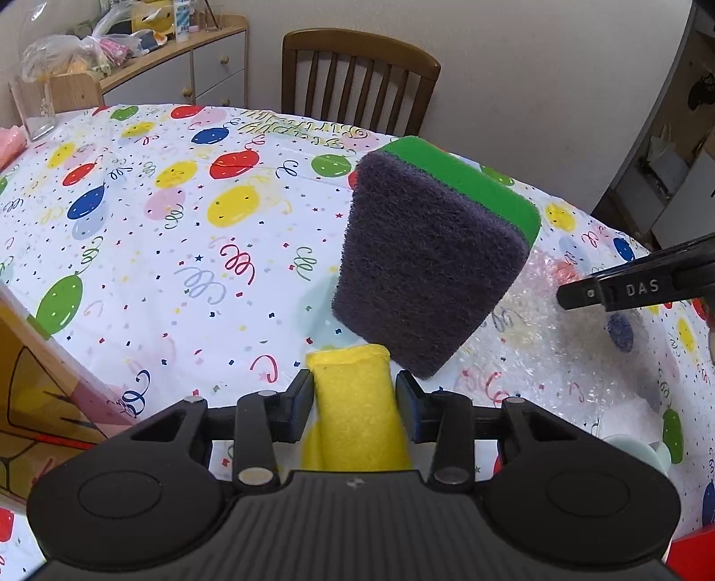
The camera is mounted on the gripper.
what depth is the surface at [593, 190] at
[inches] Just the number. 35.4
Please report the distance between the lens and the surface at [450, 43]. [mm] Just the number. 678
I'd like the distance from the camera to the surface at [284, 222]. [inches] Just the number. 9.1
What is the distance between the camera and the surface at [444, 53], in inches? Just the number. 27.8
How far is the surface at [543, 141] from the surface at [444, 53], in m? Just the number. 0.405
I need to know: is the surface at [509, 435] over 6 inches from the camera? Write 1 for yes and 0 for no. 0
